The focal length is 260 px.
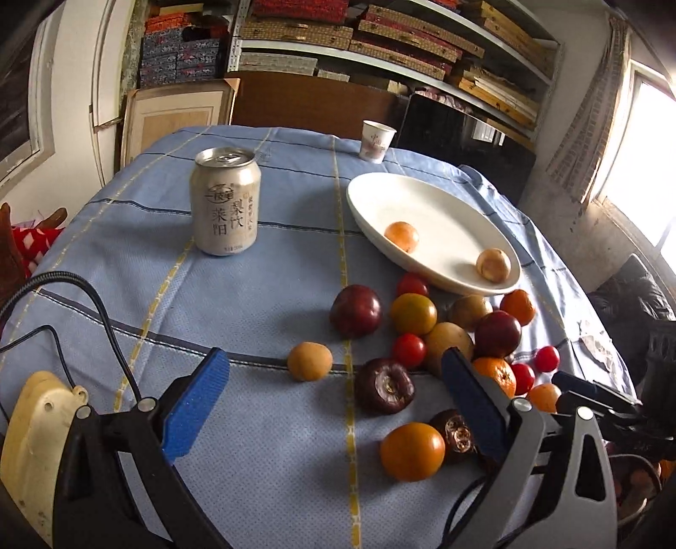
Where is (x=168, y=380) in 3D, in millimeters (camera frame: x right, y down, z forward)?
(-110, 68, 137)

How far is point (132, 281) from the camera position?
0.180 metres

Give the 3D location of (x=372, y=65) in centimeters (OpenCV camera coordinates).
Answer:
(18.8, -107.4, 97.3)

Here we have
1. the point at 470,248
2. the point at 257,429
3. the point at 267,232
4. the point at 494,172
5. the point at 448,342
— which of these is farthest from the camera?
the point at 494,172

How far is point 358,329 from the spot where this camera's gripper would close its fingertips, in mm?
55

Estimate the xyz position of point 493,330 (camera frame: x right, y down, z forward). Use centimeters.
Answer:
(12.3, 4.0, 17.2)

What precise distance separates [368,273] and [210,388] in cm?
19.4

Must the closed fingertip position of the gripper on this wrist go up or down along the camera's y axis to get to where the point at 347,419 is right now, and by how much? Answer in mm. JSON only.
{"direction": "down", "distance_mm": 57}

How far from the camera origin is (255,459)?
0.388 feet

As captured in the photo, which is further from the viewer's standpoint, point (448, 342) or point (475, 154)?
point (475, 154)

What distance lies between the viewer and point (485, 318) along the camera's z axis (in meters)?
0.183

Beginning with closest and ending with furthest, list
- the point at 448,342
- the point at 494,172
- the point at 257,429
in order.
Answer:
the point at 257,429 → the point at 448,342 → the point at 494,172

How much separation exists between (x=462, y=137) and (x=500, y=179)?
1.316 ft

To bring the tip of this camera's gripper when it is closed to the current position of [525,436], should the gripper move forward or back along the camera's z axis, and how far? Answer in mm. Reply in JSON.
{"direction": "back", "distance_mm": 83}

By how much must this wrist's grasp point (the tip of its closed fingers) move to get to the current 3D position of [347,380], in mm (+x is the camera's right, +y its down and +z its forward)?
(9, 37, 42)

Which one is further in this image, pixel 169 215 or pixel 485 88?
pixel 485 88

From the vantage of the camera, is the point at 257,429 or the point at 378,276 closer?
the point at 257,429

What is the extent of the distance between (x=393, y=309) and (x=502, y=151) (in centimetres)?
157.5

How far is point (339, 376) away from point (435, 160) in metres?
0.675

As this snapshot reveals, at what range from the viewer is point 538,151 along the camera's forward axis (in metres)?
1.181

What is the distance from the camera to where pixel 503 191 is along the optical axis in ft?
4.407

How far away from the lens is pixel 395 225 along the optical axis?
0.873 feet

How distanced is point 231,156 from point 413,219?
258 millimetres

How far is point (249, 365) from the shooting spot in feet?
0.538

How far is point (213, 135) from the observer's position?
1.564 feet

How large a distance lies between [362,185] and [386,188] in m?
0.056

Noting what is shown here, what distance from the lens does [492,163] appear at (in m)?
1.231
